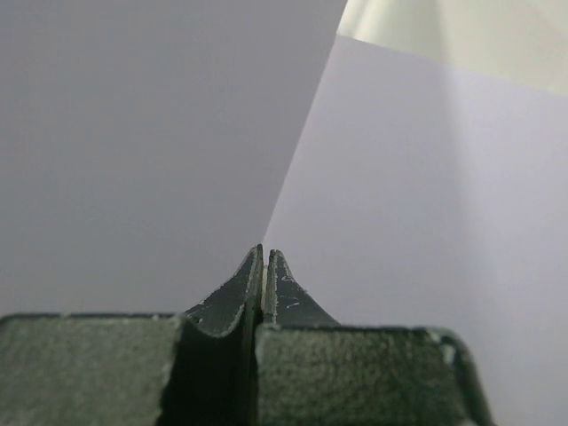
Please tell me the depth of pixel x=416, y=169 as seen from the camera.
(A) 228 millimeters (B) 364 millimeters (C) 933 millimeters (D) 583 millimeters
(D)
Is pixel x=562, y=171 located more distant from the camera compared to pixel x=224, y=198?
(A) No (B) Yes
(A)
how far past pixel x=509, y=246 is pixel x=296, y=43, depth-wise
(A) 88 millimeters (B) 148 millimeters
(B)
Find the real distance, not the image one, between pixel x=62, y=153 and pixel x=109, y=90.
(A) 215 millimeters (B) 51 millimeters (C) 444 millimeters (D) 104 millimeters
(D)
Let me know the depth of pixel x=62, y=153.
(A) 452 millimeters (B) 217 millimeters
(A)
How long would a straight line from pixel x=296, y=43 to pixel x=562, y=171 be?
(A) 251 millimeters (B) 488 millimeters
(B)
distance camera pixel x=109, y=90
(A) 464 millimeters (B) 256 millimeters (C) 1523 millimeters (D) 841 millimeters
(A)
